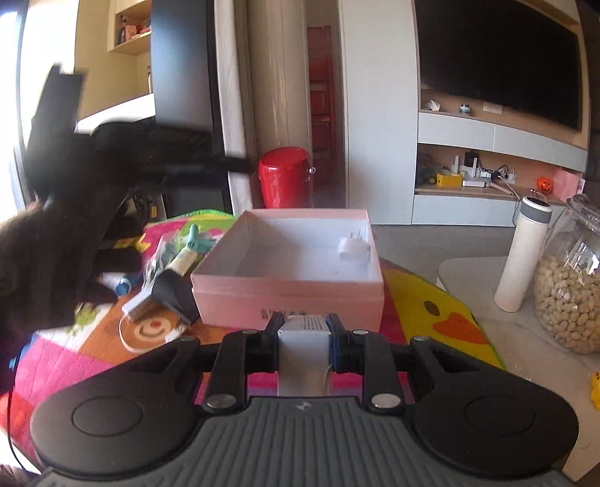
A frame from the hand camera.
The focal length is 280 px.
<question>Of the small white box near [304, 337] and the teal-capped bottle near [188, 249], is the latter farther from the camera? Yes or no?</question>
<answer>Yes.</answer>
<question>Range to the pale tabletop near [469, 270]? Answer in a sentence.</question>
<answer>The pale tabletop near [469, 270] appears at a camera distance of 0.593 m.</answer>
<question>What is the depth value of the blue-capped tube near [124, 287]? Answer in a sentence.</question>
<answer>From where the picture was taken, the blue-capped tube near [124, 287] is about 0.357 m away.</answer>
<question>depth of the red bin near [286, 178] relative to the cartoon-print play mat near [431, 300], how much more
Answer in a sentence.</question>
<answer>Subtracting the depth of the cartoon-print play mat near [431, 300] from that of the red bin near [286, 178] gives 0.889 m.</answer>
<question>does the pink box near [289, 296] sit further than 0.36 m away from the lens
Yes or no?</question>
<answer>No.</answer>
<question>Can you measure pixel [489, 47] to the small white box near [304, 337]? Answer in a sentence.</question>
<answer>From pixel [489, 47] to the small white box near [304, 337] it is 2.237 m.</answer>
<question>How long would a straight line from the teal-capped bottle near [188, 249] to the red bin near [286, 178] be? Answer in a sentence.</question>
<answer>A straight line from the teal-capped bottle near [188, 249] to the red bin near [286, 178] would be 0.873 m long.</answer>
